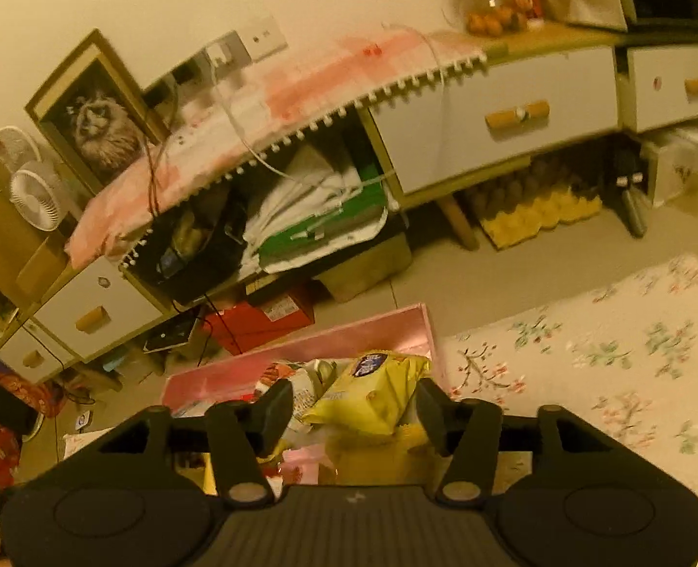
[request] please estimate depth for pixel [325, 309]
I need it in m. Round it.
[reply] Roughly 0.81 metres from the viewpoint.
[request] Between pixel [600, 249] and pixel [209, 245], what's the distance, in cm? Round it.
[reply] That's roughly 75 centimetres.
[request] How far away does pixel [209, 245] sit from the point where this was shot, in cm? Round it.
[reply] It's about 61 centimetres away.
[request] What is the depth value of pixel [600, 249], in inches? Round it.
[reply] It's about 24 inches away.
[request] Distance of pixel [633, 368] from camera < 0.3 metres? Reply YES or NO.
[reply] YES
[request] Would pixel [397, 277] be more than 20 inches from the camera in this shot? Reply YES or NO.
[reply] YES
